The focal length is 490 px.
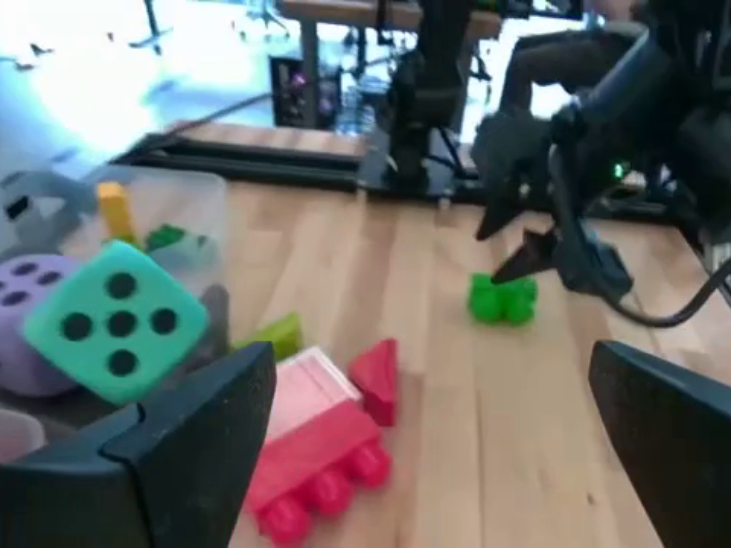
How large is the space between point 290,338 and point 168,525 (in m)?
0.345

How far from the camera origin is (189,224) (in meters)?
0.586

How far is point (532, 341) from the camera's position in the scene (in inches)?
17.60

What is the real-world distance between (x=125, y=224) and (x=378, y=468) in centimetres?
36.9

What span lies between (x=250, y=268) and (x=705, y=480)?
485mm

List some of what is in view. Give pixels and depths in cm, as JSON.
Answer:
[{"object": "pink-white card", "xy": [305, 387], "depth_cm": 38.0}, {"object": "purple die", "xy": [2, 302], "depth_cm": 35.2}]

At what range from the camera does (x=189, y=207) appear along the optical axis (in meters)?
0.617

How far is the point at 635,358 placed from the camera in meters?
0.091

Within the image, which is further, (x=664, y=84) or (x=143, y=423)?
(x=664, y=84)

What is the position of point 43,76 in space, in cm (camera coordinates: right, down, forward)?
(-220.2, -135.2, 350.7)

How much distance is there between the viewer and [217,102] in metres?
3.236

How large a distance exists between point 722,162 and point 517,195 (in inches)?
6.33

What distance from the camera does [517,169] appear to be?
1.012 ft

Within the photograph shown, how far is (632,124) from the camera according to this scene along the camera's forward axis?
29.6cm

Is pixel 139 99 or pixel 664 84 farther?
pixel 139 99

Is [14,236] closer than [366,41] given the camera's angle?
Yes

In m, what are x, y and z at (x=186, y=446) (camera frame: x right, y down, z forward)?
(-0.025, 0.024, 0.071)

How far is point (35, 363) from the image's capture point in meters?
0.353
